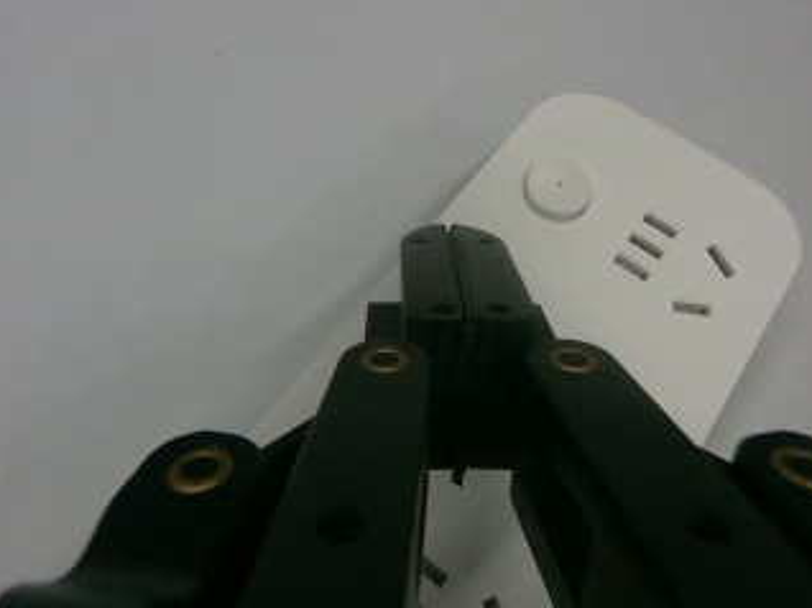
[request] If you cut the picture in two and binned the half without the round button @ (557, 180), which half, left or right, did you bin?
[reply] left
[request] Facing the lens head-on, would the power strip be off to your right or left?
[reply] left
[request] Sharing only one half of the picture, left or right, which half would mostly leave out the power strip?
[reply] left
